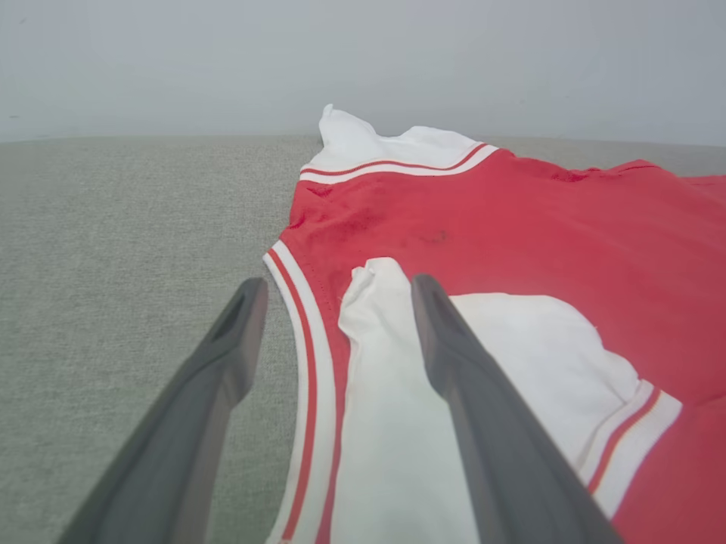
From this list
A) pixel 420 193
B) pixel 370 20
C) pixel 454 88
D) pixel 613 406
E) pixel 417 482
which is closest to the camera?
pixel 417 482

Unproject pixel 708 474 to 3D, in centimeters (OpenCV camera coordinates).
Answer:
(14.8, 8.7, 15.4)

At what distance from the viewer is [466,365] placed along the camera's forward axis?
0.246ft

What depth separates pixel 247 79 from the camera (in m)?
0.44

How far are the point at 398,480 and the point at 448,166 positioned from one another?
0.727 feet

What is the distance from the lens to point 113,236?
214 mm

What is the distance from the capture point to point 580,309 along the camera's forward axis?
0.20 metres

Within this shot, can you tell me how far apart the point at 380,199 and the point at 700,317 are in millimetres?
200

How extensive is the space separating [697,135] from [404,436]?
2.537ft

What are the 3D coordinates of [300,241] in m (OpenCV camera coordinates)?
(-0.035, -0.018, 0.209)

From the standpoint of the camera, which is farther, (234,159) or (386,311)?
(234,159)

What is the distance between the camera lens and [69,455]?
0.449 ft

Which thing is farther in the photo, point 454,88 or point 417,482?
point 454,88

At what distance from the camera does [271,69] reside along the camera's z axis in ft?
1.44

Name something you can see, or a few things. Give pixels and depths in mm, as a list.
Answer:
- pale wall (358, 60): 445 mm

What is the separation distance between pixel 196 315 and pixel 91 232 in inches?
3.86

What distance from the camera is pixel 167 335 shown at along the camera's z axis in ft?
0.57

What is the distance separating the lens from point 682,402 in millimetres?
173
